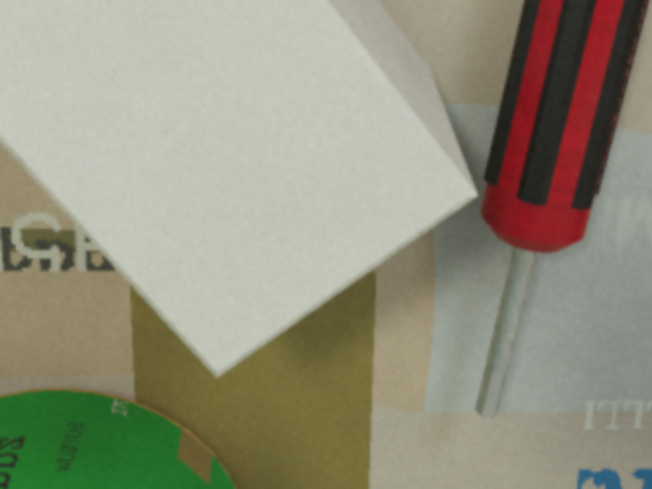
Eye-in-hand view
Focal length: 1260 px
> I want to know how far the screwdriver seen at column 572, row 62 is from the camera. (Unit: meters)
Approximately 0.203 m.
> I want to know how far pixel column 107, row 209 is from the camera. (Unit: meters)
Approximately 0.164 m.
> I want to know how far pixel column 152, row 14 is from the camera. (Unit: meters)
Approximately 0.154 m.
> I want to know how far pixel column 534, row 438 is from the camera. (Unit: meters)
Approximately 0.256 m.
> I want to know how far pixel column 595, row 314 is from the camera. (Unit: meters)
Approximately 0.245 m.
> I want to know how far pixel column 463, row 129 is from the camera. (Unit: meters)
Approximately 0.228 m.
